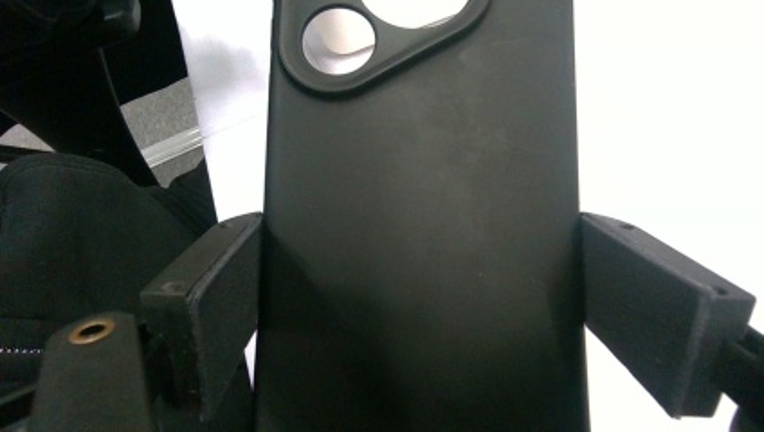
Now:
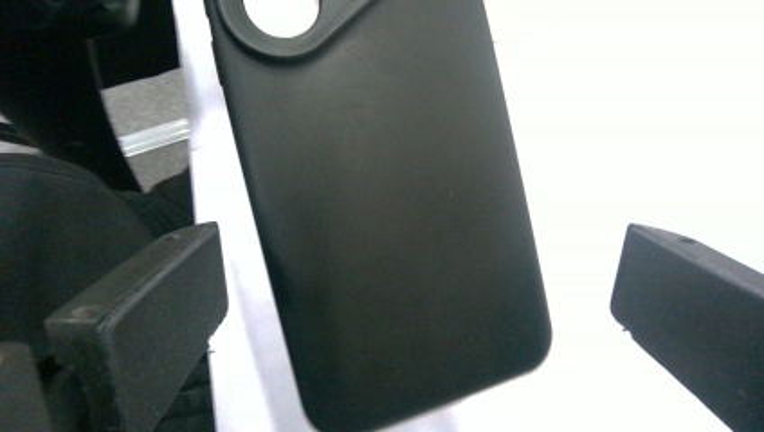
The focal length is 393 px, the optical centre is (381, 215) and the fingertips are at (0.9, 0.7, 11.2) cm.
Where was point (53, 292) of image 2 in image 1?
[96, 269]
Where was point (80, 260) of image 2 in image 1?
[116, 242]
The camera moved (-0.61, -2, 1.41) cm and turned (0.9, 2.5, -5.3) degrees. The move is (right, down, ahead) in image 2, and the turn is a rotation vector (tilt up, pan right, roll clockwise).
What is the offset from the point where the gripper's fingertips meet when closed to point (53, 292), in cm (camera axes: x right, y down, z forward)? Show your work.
Match in image 1: (96, 269)
Lens distortion: small
With the camera's turn undone = (96, 269) rotated by (-0.9, -2.5, 5.3) degrees = (64, 249)
Disparity in y = 249 − 292 = -43 px
Pixels from centre = 249 − 215 = 34 px
Depth = (focal length × move down − pixels from centre × move ahead) / disparity = (393 × (-2) − 34 × 1.41) / (-43) = (-786 − 47.94) / (-43) = -833.94 / (-43) = 19.4 cm
Right of the camera ≈ -16.4 cm
Down from the camera ≈ 3.9 cm
From the fingertips = (right, down, depth) − fingertips = (-16.4, 3.9, 19.4) − (0.9, 0.7, 11.2) = (-17.3, 3.2, 8.2) cm
Would the fingertips close on that exact spot? no
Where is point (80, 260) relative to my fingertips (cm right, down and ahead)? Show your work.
Match in image 1: (116, 242)
Lens distortion: small
With the camera's turn undone = (116, 242) rotated by (-0.9, -2.5, 5.3) degrees = (88, 223)
Disparity in y = 223 − 260 = -37 px
Pixels from centre = 223 − 215 = 8 px
Depth = (focal length × move down − pixels from centre × move ahead) / disparity = (393 × (-2) − 8 × 1.41) / (-37) = (-786 − 11.28) / (-37) = -797.28 / (-37) = 21.5 cm
Right of the camera ≈ -16.7 cm
Down from the camera ≈ 2.5 cm
From the fingertips = (right, down, depth) − fingertips = (-16.7, 2.5, 21.5) − (0.9, 0.7, 11.2) = (-17.6, 1.8, 10.3) cm
Would the fingertips close on that exact spot? no
